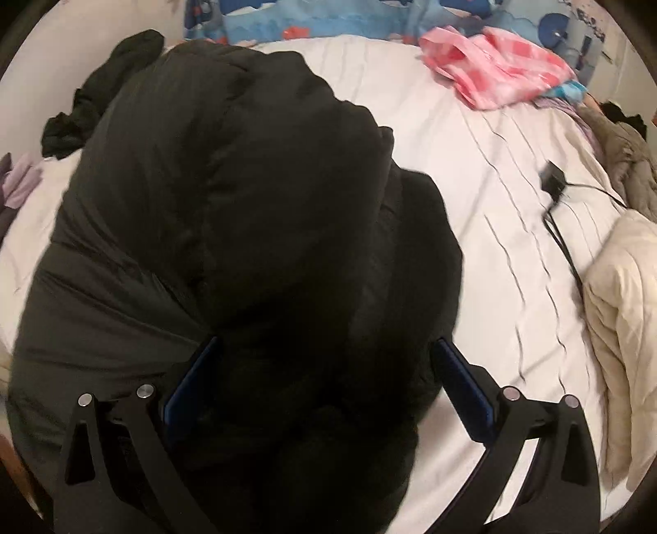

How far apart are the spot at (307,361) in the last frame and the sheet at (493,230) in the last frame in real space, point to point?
Close to 17.3cm.
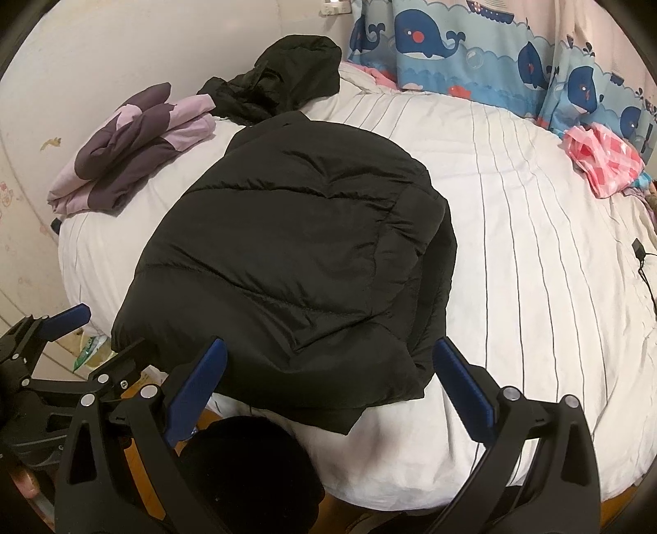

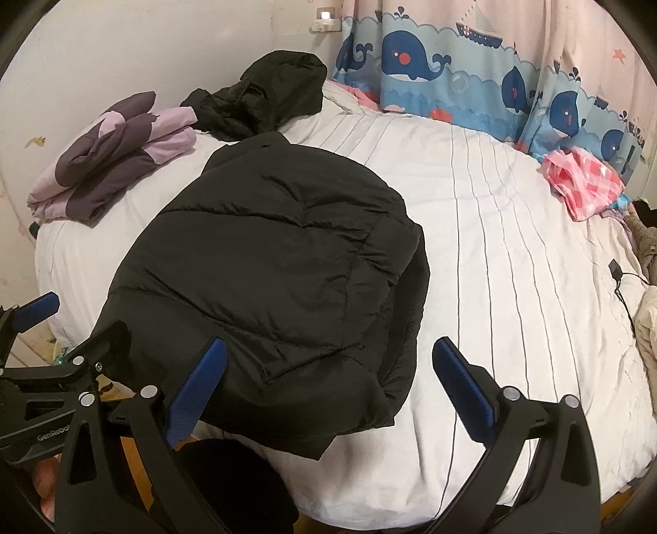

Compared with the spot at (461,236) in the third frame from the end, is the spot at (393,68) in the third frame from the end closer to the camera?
no
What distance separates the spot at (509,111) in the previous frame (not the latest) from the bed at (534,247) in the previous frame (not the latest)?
Around 84.7cm.
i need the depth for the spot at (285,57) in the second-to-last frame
Around 64.2cm.
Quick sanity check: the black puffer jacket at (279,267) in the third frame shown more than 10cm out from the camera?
yes
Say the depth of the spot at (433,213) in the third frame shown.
Approximately 49.7cm.
